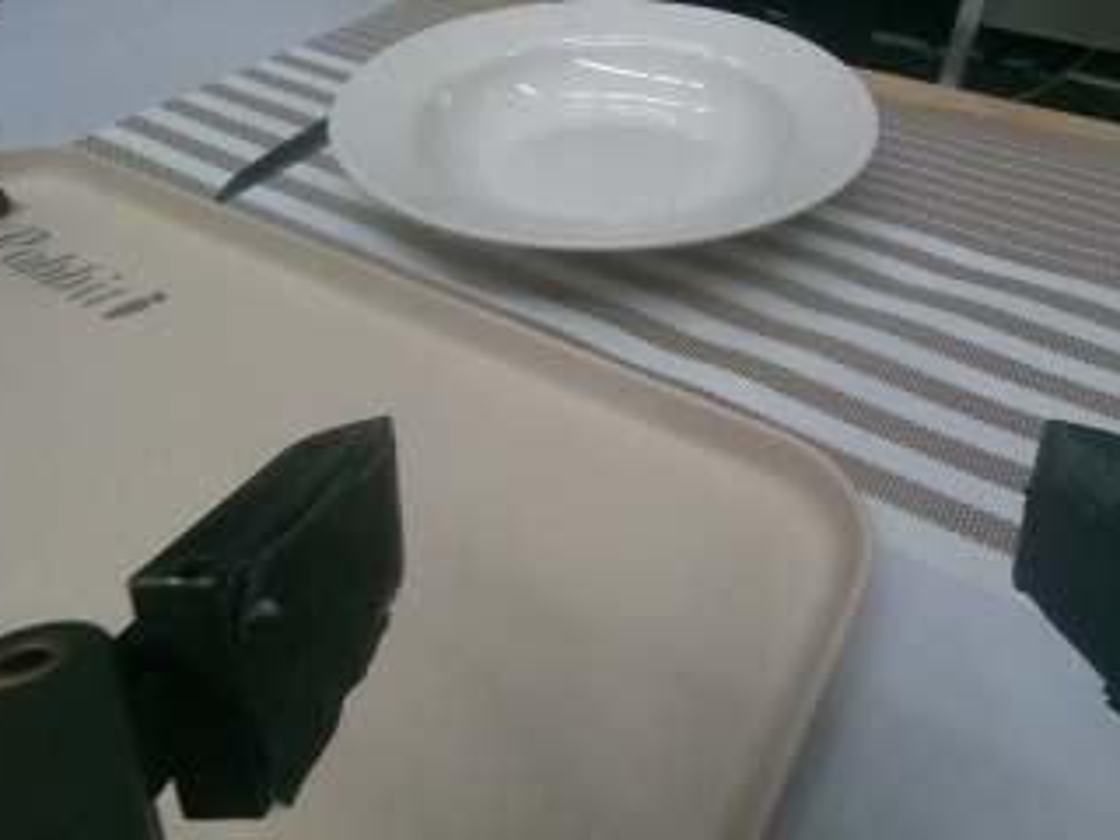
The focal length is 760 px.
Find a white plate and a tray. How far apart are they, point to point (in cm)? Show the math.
White plate: pixel (603, 127), depth ≈ 34.2 cm
Tray: pixel (134, 337), depth ≈ 24.9 cm
Offset in the image plane ≈ 18.4 cm
Depth offset = 34.2 - 24.9 = 9.3 cm
Straight-line distance = √(offset in the image plane² + depth offset²) = √(18.4² + 9.3²) = 20.6 cm
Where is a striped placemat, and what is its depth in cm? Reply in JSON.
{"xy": [960, 306], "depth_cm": 26.8}
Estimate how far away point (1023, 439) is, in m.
0.225
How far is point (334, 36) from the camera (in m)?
0.432
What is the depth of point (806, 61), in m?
0.331
